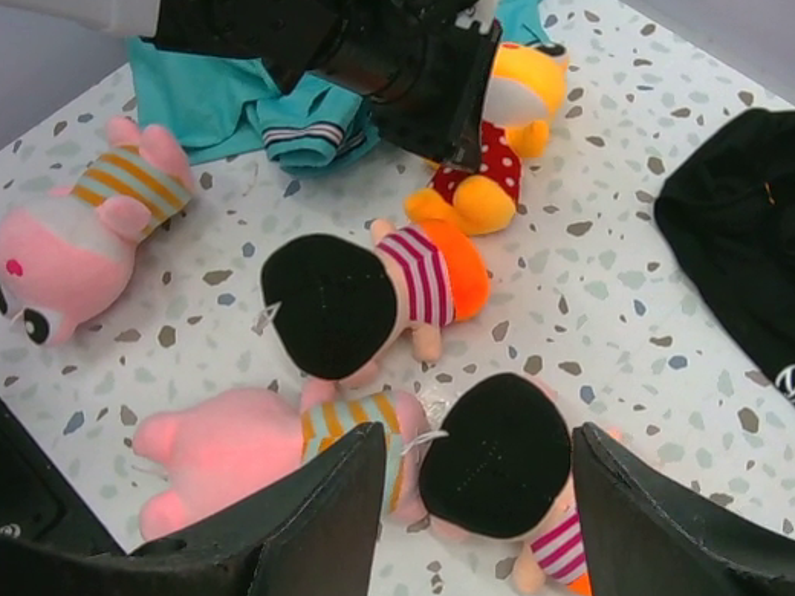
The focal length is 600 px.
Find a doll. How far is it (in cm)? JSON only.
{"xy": [63, 249], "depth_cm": 45.0}
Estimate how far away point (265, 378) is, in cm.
49.8
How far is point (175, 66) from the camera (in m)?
0.565
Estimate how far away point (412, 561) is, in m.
0.445
